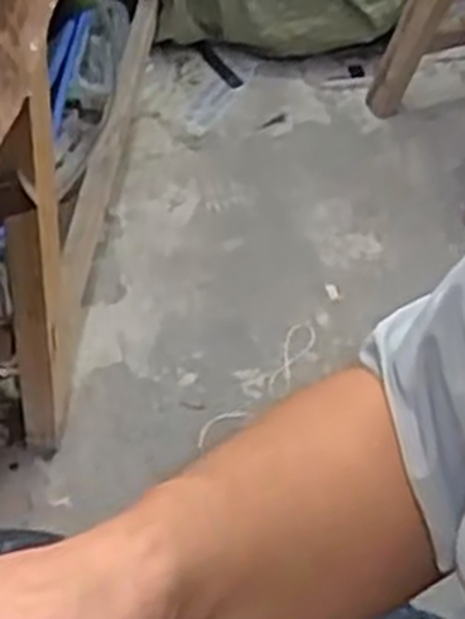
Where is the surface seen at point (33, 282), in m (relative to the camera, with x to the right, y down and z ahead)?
(-0.190, -0.026, 1.048)

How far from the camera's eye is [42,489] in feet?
4.13

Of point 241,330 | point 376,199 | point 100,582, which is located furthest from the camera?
point 376,199

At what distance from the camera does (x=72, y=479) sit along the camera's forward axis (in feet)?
4.16

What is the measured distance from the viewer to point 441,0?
149.8cm

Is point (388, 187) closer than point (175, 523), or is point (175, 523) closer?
point (175, 523)

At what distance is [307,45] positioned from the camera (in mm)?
1680

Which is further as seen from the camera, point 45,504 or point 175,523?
point 45,504

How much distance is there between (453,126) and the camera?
168.7 cm

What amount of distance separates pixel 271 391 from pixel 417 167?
447 mm

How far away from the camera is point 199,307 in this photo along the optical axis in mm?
1439

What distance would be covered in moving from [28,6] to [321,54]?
95.1 centimetres

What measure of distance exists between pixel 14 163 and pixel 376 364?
565 mm

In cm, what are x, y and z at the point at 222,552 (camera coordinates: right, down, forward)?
(-0.3, 7.2, 34.0)

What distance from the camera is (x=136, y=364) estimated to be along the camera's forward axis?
1377 mm

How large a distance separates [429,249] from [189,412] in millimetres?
408

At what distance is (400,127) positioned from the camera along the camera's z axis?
1.67m

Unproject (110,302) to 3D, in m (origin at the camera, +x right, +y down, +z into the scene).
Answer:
(-0.157, -0.009, 1.426)

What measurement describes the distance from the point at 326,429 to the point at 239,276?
1.05 m

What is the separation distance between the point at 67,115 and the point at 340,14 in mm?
441

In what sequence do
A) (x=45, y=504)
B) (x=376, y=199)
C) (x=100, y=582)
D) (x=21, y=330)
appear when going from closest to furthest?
(x=100, y=582), (x=21, y=330), (x=45, y=504), (x=376, y=199)

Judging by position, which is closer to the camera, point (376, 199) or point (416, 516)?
point (416, 516)

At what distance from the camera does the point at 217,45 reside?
5.544 feet
